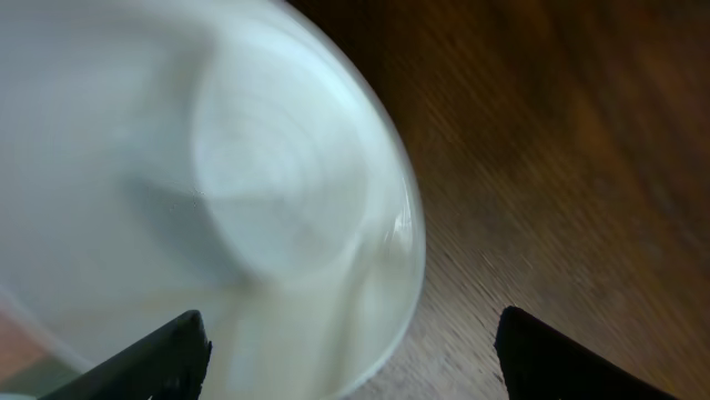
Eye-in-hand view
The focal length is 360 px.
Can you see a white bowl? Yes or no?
yes
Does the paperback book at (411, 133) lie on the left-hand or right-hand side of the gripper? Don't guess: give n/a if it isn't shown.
n/a
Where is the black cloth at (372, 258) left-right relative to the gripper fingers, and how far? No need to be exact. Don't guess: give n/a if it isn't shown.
n/a
